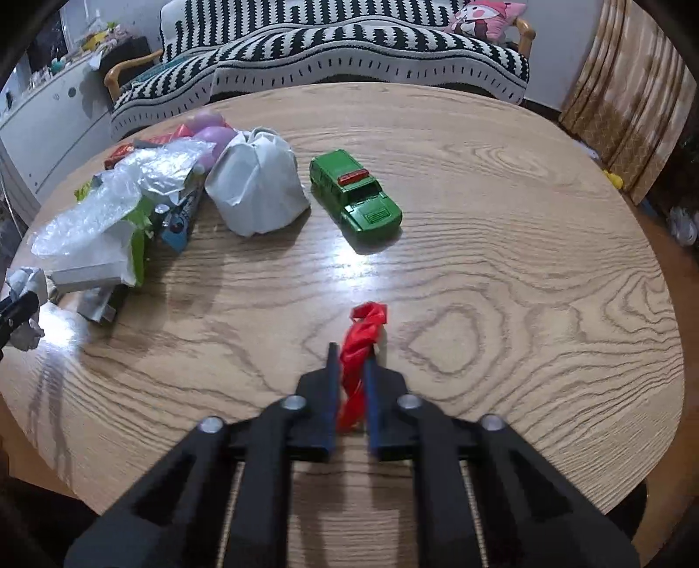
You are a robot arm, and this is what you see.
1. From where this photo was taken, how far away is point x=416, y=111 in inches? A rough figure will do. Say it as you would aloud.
ten inches
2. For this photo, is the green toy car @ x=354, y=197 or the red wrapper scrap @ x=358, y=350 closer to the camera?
the red wrapper scrap
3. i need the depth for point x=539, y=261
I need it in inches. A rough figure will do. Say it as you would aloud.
six inches
